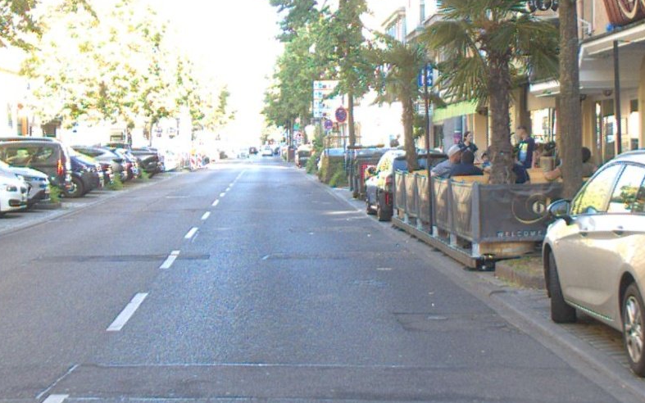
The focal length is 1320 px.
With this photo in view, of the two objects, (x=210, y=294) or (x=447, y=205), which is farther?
(x=447, y=205)

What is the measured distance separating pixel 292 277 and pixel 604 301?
19.1ft

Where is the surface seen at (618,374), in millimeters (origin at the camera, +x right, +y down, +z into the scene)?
(2032, 1131, 9186)

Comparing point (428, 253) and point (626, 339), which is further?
point (428, 253)

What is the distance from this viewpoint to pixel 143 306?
12.8 meters

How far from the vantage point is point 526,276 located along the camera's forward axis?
14428 mm

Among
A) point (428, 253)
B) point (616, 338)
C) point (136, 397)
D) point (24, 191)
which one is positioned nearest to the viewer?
point (136, 397)

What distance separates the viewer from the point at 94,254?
19.1 metres

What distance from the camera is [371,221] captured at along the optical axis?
90.1ft

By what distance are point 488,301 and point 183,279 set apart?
12.6 feet

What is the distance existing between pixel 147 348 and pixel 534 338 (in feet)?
10.1

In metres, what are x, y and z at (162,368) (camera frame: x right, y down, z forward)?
(-1.10, 1.09, 9.08)

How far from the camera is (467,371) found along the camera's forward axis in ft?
29.7

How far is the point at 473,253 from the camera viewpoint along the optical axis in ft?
54.7

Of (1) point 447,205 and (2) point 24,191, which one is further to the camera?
(2) point 24,191

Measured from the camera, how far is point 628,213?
967 centimetres

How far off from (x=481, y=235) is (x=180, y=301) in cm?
501

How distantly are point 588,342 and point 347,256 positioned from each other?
27.0 feet

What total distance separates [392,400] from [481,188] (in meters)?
8.74

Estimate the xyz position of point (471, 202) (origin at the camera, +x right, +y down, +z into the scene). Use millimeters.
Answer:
(1917, 10, 17103)

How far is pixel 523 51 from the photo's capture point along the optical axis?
17605mm

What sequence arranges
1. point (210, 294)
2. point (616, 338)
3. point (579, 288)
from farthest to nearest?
point (210, 294)
point (579, 288)
point (616, 338)

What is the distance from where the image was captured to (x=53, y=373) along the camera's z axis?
351 inches
